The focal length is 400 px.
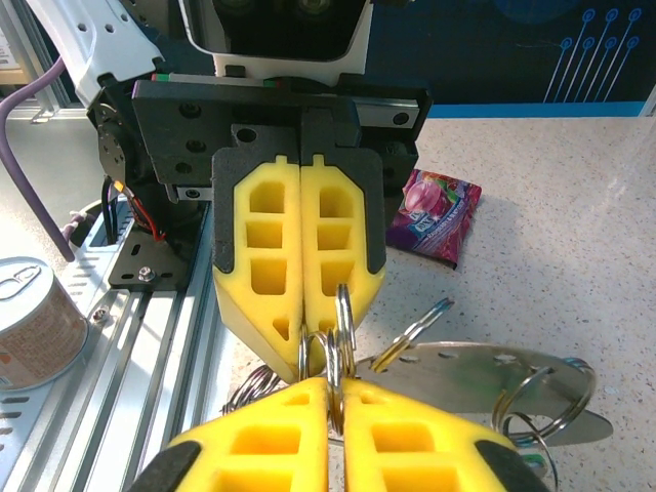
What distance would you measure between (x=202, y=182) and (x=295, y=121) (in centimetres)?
4.7

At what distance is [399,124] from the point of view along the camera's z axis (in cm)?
15.5

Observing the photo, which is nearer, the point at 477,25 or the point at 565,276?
the point at 565,276

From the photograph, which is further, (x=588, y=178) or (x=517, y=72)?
(x=517, y=72)

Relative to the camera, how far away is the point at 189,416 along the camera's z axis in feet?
0.916

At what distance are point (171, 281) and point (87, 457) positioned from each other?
0.147 m

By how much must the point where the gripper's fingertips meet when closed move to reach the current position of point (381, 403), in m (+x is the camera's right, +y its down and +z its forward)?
(0.009, -0.005, -0.015)

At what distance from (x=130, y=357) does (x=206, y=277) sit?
98mm

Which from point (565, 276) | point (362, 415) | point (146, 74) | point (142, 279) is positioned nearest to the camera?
point (362, 415)

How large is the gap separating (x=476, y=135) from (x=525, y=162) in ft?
0.284

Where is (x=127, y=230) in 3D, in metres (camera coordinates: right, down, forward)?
(-0.211, -0.021, 0.418)

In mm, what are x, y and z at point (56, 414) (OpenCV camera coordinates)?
(-189, 114, 275)

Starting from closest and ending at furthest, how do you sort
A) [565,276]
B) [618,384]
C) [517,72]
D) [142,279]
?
[618,384], [142,279], [565,276], [517,72]

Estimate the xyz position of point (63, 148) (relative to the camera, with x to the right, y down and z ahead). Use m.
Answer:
(-0.368, -0.141, 0.548)

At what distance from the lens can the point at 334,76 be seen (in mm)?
143

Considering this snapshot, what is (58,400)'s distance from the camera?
282 mm

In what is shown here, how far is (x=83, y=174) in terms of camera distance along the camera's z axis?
1.651 ft

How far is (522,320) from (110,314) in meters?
0.350

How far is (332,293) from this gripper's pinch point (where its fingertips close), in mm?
37

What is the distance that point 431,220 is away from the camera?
0.399 meters

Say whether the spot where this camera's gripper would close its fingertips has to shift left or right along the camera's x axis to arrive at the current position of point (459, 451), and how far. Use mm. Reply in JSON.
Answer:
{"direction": "right", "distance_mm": 18}

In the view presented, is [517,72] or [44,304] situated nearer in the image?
[44,304]

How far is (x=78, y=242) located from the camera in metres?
0.407

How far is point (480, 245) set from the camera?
1.344 feet

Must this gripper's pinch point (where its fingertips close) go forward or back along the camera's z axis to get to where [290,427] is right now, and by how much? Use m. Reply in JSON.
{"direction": "back", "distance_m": 0.022}

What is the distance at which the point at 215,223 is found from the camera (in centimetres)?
11.5

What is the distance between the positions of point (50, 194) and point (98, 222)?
0.316 feet
